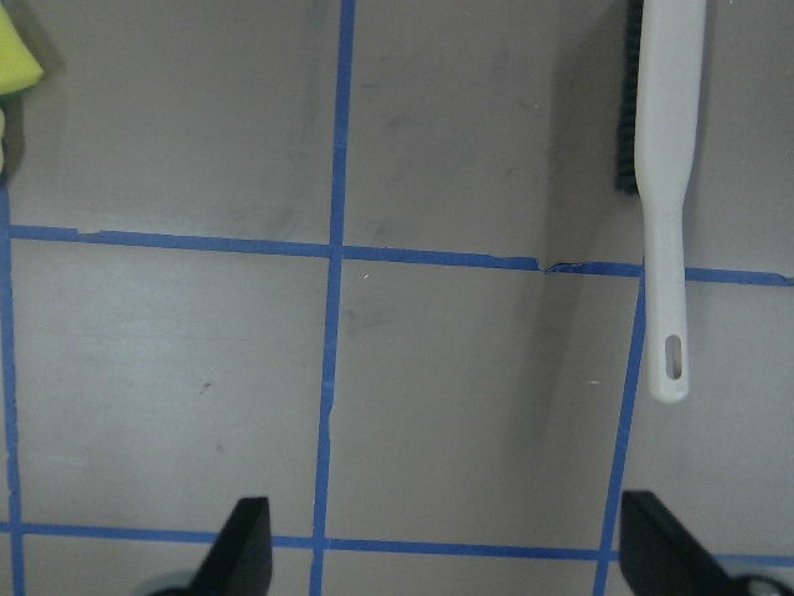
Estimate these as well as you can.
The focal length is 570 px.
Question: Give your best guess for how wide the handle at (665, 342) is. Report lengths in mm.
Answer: About 25mm.

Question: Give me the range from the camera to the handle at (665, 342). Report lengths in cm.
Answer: About 37.2cm.

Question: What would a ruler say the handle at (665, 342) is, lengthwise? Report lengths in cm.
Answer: About 12.7cm.

